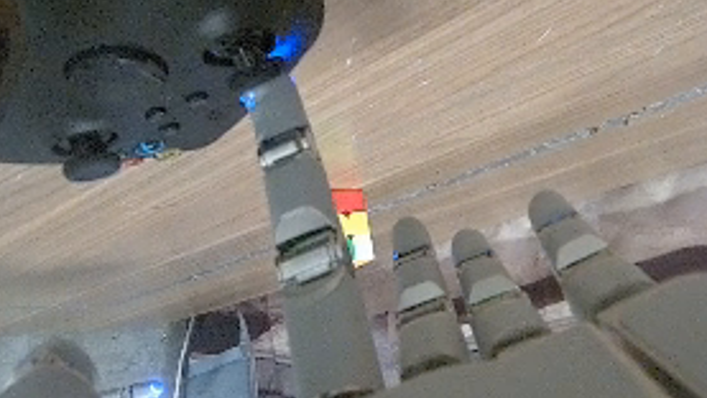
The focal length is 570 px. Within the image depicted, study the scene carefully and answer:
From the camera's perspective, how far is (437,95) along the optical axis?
0.32 meters

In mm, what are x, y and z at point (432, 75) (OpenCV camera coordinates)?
(42, -58, 295)

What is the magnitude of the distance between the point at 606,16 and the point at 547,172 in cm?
28.0

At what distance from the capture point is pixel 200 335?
106.7 cm

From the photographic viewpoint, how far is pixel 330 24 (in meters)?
0.23

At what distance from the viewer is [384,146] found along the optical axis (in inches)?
15.14

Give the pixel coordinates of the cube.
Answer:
(350,223)

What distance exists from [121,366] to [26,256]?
0.65 metres

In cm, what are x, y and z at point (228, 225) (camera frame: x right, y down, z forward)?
(-10.9, 2.3, 50.7)

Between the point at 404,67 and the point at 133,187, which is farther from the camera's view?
the point at 133,187

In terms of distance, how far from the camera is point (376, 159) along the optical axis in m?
0.41

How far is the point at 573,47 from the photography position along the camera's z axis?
0.29 m

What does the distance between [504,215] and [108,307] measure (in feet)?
1.82

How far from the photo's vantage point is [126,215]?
428 millimetres

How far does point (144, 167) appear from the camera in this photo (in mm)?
347

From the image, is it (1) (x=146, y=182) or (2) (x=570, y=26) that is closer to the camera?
(2) (x=570, y=26)

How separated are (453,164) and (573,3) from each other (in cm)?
21.3
